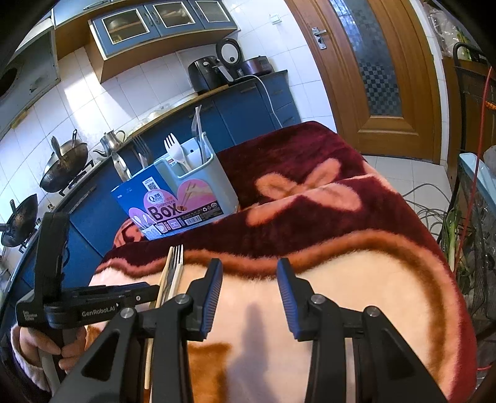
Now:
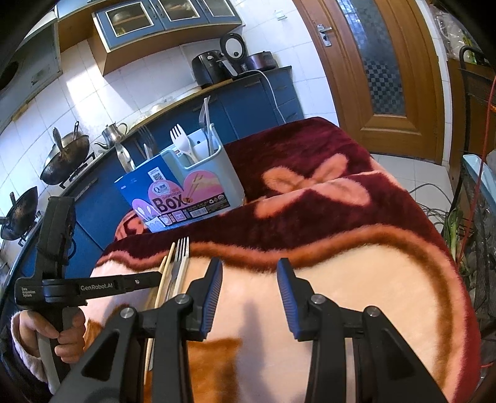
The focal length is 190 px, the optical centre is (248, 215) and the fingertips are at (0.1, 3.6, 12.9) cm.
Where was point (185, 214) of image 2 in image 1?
[180, 222]
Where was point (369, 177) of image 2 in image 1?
[362, 181]
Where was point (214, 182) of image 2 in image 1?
[206, 190]
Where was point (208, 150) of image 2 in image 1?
[201, 159]
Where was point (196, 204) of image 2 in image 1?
[190, 212]
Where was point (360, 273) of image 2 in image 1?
[349, 280]
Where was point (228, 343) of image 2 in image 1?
[218, 348]
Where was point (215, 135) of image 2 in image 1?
[207, 144]
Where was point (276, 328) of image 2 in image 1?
[269, 333]
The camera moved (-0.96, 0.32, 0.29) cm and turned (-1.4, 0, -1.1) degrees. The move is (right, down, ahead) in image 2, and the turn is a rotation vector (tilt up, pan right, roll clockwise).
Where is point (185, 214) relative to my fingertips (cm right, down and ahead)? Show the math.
Match in image 1: (180, 222)
Lens distortion: small
Corrected for the turn = (180, 222) rotated by (1.4, 0, 1.1) degrees = (180, 216)
Shift in x = 180 - 185 = -5 px, too small to triangulate
Depth by eye ~ 27.6 cm
Right of the camera ~ -9.5 cm
Down from the camera ~ -0.1 cm
Offset = (right, down, depth) - fingertips = (-9.5, -0.1, 27.6) - (0.1, 3.6, 12.9) = (-9.6, -3.7, 14.7) cm
Between the fingers? no
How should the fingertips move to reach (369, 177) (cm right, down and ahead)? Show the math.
Match in image 1: (362, 181)
Lens distortion: too large to triangulate
Depth by eye ~ 20.0 cm
Right of the camera ~ 15.1 cm
Down from the camera ~ -4.7 cm
Offset = (right, down, depth) - fingertips = (15.1, -4.7, 20.0) - (0.1, 3.6, 12.9) = (15.0, -8.3, 7.1) cm
Between the fingers? no
